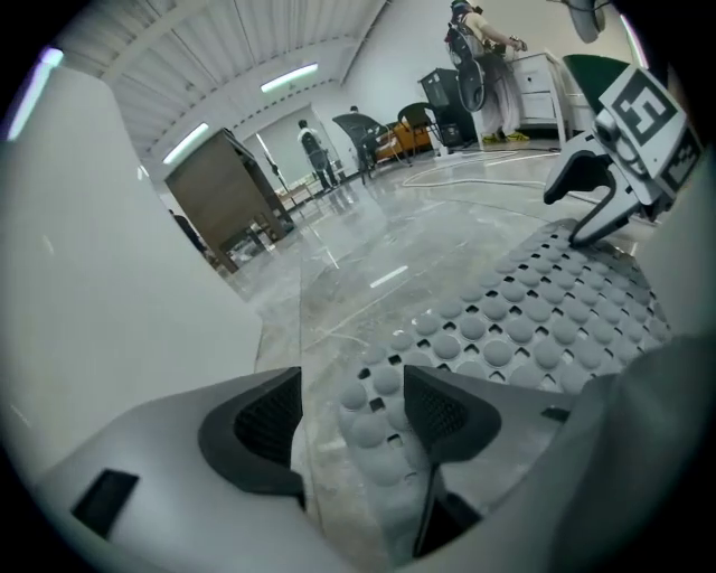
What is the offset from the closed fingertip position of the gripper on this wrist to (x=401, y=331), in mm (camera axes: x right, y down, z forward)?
(36, -7, 52)

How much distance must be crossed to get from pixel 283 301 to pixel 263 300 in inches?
3.74

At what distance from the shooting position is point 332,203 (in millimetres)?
1179

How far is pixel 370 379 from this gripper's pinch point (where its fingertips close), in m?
0.041

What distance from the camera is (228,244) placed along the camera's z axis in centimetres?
94.4

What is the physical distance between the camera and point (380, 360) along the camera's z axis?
14.7 centimetres

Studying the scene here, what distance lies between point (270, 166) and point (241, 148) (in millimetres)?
3714

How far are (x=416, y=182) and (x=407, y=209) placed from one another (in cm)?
32.9

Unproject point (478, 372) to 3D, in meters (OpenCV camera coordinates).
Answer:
(0.090, 0.065, 0.102)

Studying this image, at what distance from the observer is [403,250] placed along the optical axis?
27.3cm

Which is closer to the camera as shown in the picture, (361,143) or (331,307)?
(331,307)

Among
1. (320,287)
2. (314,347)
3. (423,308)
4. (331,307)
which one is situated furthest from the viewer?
(320,287)

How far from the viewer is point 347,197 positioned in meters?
1.074

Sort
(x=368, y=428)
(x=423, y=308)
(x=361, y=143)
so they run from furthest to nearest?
(x=361, y=143) > (x=423, y=308) > (x=368, y=428)

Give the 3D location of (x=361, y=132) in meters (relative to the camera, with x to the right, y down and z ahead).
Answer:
(0.039, -1.271, 1.116)

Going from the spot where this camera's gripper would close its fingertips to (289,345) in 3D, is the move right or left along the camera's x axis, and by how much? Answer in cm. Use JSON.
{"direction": "left", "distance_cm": 10.2}

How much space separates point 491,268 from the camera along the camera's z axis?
0.538 feet

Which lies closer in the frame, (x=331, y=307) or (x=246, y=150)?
(x=331, y=307)

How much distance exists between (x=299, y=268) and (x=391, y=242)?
0.246m

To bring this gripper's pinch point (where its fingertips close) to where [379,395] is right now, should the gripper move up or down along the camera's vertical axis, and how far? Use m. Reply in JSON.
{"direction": "down", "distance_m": 0.037}

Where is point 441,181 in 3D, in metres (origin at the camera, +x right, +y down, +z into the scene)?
(0.292, -0.362, 0.498)

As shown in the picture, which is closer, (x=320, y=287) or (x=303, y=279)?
(x=320, y=287)

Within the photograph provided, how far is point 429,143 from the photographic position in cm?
231.0

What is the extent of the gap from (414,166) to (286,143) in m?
4.170

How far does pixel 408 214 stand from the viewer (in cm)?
38.3

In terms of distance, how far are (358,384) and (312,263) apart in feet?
1.056

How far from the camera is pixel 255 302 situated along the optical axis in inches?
15.30
